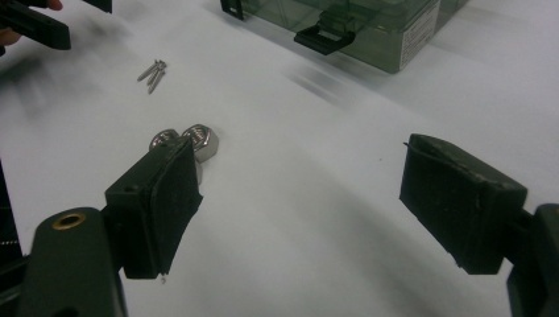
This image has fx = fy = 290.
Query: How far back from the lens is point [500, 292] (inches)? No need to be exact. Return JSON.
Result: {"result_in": 4}
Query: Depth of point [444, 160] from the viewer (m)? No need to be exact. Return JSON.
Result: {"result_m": 0.08}
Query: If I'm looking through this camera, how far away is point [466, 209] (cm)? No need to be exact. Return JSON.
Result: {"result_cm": 7}
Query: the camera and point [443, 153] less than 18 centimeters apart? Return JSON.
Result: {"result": true}
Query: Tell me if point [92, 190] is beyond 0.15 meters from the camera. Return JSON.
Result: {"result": true}
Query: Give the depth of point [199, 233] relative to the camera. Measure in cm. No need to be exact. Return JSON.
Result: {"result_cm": 15}
